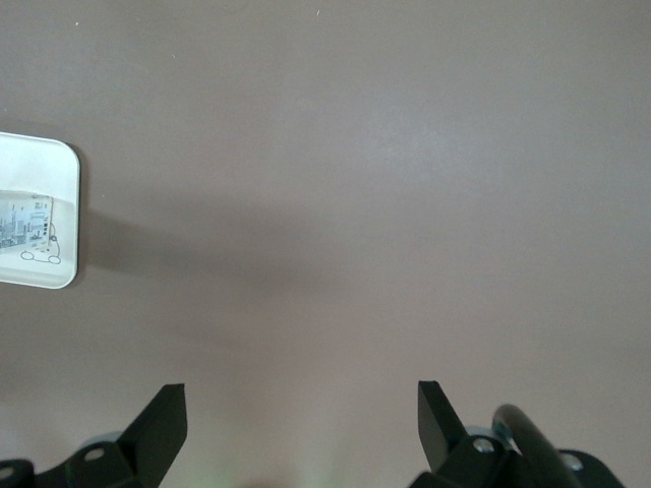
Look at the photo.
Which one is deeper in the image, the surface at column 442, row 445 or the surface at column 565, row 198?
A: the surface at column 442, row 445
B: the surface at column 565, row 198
B
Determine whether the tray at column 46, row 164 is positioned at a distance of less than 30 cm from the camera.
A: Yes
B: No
B
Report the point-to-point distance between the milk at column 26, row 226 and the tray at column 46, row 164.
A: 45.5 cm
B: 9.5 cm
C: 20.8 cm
B
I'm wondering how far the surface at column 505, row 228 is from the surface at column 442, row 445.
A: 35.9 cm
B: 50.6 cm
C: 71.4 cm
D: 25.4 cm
B
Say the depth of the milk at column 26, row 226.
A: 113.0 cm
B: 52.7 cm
B
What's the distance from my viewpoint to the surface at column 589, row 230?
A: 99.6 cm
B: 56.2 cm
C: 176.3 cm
B
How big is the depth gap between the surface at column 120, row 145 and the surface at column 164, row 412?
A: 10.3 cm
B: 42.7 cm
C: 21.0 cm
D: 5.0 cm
B
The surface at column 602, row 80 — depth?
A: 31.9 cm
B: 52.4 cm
B
